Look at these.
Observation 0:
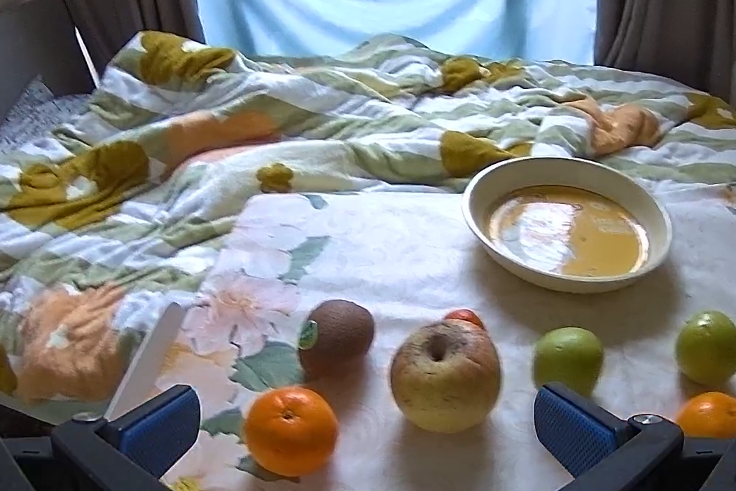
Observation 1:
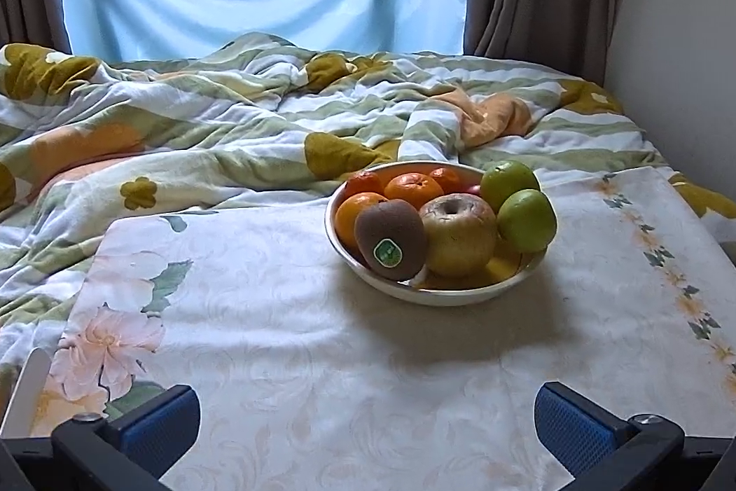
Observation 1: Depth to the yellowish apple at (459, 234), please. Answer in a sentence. I'd estimate 39.5 centimeters.
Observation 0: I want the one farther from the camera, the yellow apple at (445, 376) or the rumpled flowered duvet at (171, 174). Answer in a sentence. My answer is the rumpled flowered duvet.
